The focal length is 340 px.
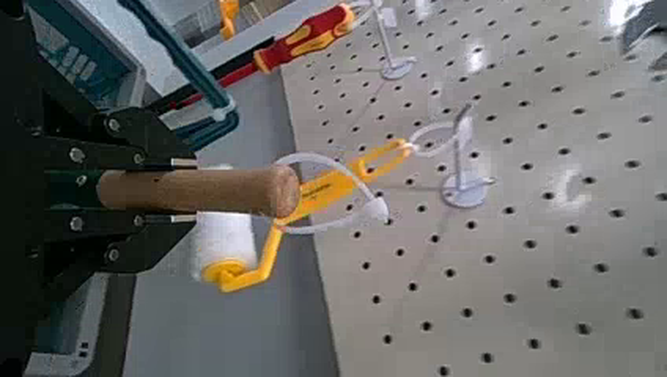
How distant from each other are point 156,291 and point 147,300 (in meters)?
0.015

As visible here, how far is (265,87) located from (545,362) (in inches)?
18.59

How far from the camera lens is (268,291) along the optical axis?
1.115ft

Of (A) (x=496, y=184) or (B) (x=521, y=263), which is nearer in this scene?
(B) (x=521, y=263)

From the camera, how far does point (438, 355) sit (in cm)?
22.2

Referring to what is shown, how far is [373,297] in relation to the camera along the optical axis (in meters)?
0.259

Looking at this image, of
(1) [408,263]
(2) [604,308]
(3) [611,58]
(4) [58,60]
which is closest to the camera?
(2) [604,308]

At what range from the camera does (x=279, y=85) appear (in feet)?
1.659

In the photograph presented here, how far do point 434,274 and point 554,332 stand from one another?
79mm

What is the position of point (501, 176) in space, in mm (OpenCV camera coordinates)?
(131, -11, 268)

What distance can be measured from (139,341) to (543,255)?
15.98 inches

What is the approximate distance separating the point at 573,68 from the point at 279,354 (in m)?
0.360

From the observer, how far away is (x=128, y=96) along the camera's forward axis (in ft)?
1.059

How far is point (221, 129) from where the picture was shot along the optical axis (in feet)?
0.811

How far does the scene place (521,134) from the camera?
0.279 m

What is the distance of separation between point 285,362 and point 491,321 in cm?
17.8

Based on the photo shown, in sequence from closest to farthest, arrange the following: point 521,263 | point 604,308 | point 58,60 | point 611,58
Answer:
1. point 604,308
2. point 521,263
3. point 611,58
4. point 58,60

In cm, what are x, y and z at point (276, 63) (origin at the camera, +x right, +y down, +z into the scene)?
(-5.7, -12.3, 32.7)

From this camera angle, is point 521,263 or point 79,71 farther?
point 79,71

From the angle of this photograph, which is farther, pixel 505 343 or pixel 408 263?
pixel 408 263

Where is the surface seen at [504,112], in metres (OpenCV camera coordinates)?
(0.148, -0.069, 0.296)

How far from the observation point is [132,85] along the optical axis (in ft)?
1.087

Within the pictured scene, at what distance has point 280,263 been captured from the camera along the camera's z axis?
35.1 cm
